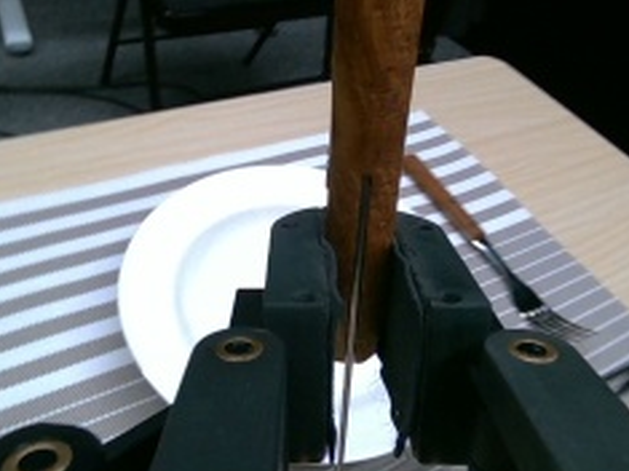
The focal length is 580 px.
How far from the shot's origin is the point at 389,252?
9.5cm

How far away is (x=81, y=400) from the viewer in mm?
301

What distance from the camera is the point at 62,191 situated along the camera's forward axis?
1.310 feet

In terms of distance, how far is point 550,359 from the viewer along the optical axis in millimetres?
71

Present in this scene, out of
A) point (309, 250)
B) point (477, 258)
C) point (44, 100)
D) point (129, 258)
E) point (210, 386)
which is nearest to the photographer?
point (210, 386)

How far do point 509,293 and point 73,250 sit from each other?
292 millimetres

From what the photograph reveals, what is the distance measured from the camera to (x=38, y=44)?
5.286ft

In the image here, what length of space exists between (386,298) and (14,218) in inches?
13.70

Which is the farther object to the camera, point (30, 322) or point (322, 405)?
point (30, 322)

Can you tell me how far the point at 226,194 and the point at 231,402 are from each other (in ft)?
1.062

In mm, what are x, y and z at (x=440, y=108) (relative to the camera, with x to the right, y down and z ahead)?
(120, -121, 556)

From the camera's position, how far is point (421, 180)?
46.1 cm

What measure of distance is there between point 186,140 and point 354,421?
0.268m

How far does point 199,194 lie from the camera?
1.221 feet

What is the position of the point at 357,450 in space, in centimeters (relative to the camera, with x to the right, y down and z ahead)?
(2.0, 10.1, 27.2)

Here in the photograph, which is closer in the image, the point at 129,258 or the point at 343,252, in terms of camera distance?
the point at 343,252

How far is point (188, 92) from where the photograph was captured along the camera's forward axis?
151.0 cm

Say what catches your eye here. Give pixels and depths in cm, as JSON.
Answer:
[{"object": "fork", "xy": [485, 244], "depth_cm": 42.7}, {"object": "handle", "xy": [378, 73], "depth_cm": 7.8}, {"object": "white plate", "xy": [194, 274], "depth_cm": 34.9}]
